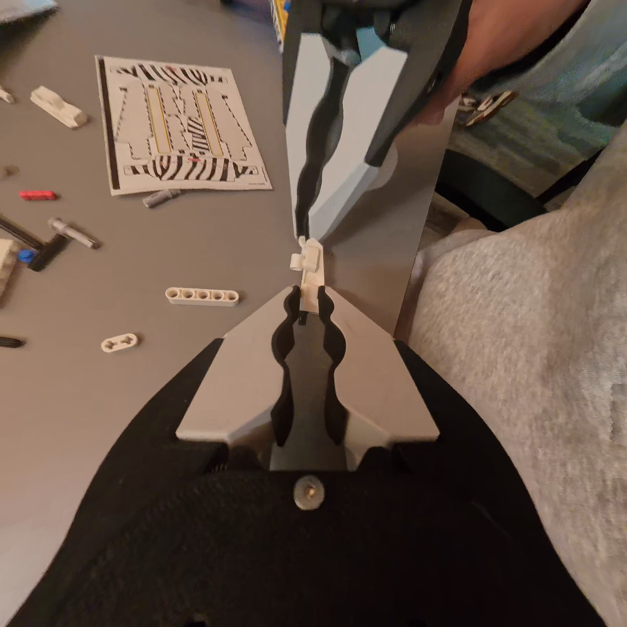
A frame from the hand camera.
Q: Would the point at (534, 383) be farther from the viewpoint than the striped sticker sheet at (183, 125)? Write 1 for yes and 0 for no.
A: 0
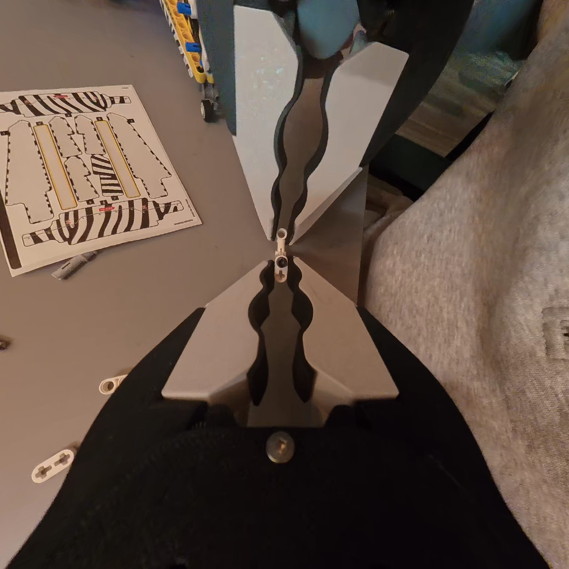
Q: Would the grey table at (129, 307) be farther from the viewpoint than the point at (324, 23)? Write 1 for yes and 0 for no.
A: 1
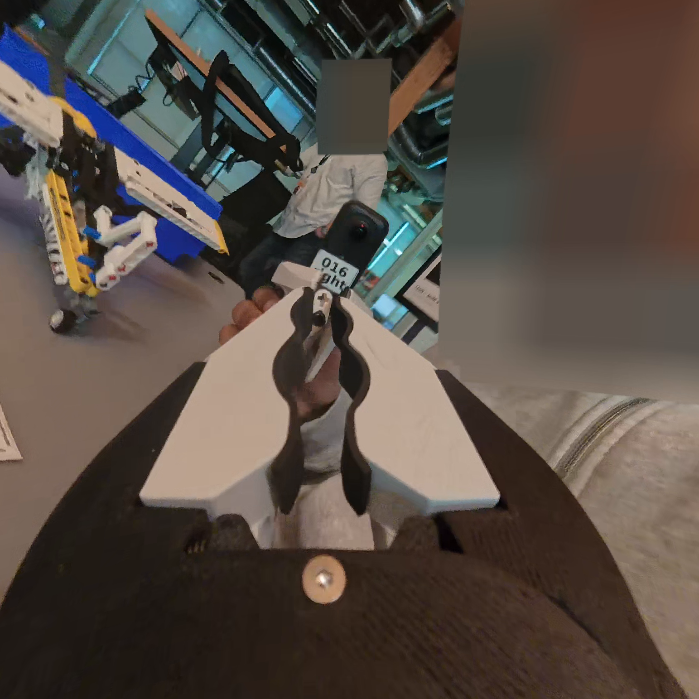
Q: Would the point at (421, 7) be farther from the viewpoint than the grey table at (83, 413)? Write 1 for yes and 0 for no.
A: 1
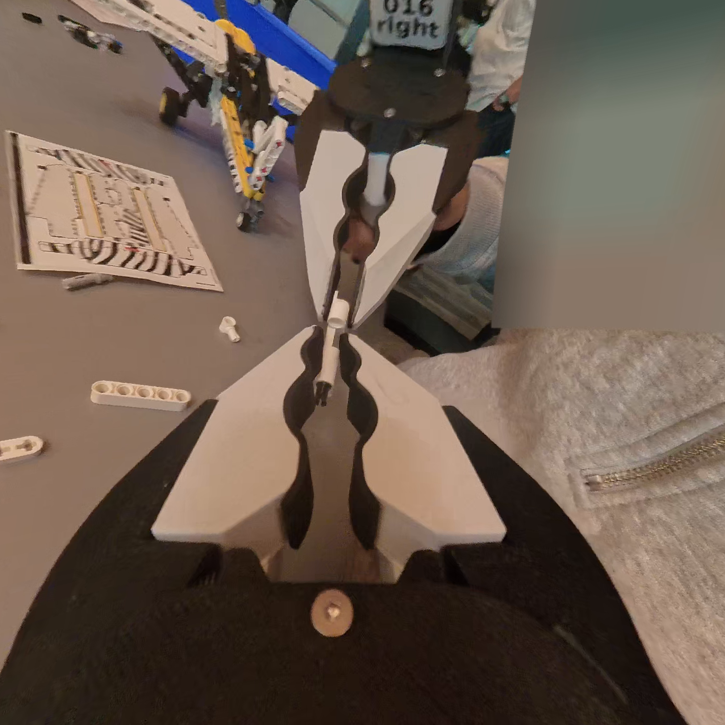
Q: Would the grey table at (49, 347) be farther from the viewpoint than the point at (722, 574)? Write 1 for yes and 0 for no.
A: 1
